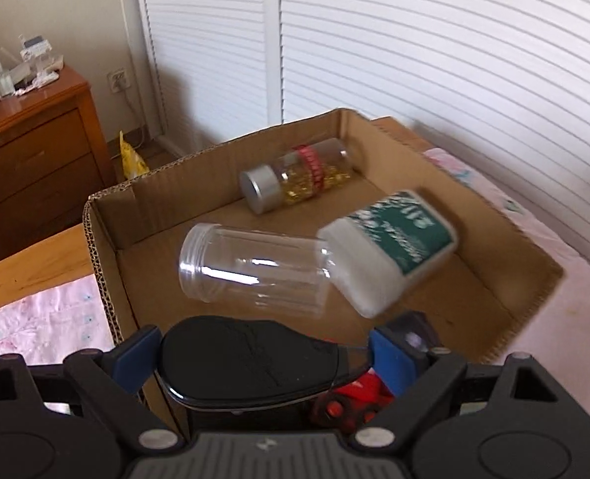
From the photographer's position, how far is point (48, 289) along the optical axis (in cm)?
26.8

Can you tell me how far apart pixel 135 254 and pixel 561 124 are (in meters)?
0.512

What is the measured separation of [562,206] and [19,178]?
1184 millimetres

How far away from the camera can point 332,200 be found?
333mm

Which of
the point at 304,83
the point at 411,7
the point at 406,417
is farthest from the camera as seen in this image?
the point at 304,83

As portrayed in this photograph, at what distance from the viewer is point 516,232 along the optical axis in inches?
8.68

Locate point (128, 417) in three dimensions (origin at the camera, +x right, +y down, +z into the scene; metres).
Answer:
(-0.033, 0.036, 0.063)

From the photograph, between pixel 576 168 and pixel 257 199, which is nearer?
pixel 257 199

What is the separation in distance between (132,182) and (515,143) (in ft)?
1.566

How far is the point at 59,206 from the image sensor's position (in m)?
0.933

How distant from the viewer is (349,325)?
9.57 inches

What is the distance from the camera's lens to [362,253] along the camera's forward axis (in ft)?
0.737

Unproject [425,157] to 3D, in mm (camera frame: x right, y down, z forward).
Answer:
(105, -66, 279)

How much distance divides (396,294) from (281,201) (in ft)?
0.430

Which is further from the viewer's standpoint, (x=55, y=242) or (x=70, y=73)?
(x=70, y=73)

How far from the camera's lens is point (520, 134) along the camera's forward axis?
0.426 m

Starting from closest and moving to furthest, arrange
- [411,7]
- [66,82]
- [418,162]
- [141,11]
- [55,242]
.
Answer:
1. [418,162]
2. [55,242]
3. [411,7]
4. [66,82]
5. [141,11]

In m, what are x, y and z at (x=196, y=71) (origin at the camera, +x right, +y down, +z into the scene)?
(-0.294, -0.517, 1.022)

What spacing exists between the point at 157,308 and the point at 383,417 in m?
0.218

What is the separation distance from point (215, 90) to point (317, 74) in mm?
455

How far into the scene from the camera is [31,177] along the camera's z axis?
2.660 ft

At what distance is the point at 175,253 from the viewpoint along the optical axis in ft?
0.943

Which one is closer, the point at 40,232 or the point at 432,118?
the point at 432,118
